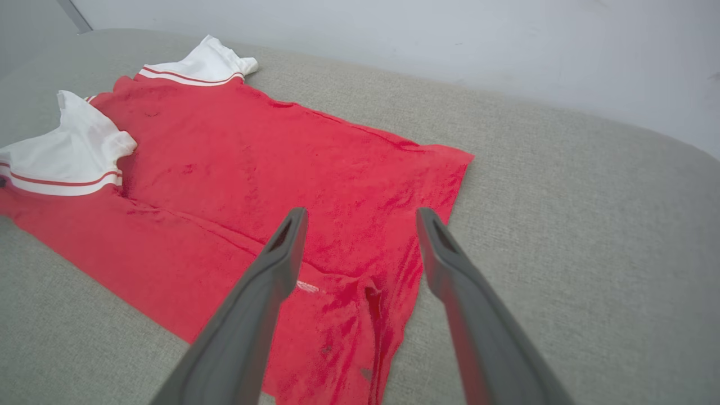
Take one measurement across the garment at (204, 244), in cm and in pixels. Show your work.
Real size ~ 24.9 cm
Edge pixels: (166, 328), (271, 98)
Size in pixels = sqrt((271 - 166)**2 + (328 - 98)**2) = 253 px
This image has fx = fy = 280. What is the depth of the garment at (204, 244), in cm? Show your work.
Depth = focal length * real size / size in pixels = 280 * 24.9 / 253 = 27.6 cm
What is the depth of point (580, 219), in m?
0.23
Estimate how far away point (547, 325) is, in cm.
18.8
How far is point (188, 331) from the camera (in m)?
0.20
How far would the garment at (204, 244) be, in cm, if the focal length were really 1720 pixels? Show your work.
Depth = focal length * real size / size in pixels = 1720 * 24.9 / 253 = 169.3 cm
